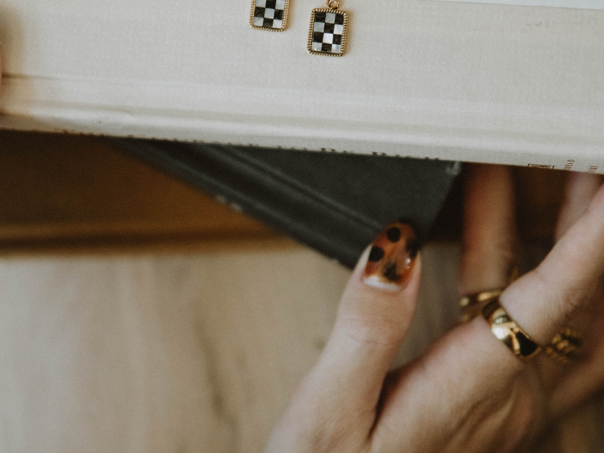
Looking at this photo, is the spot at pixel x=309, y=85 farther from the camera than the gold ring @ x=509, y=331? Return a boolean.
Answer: False
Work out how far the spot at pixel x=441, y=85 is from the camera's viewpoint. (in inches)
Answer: Around 7.5in
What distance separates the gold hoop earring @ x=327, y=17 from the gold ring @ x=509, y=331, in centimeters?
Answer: Around 11.4cm
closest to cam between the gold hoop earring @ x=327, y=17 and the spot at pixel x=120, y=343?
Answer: The gold hoop earring @ x=327, y=17
